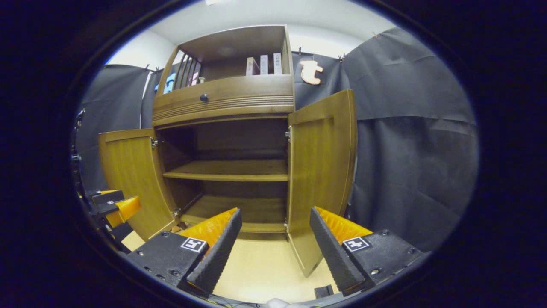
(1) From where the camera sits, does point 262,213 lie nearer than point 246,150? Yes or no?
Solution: Yes.
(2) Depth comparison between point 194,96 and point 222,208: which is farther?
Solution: Point 222,208.
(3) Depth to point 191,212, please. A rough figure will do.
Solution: 59 cm.
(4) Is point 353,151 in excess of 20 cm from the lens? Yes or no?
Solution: No.
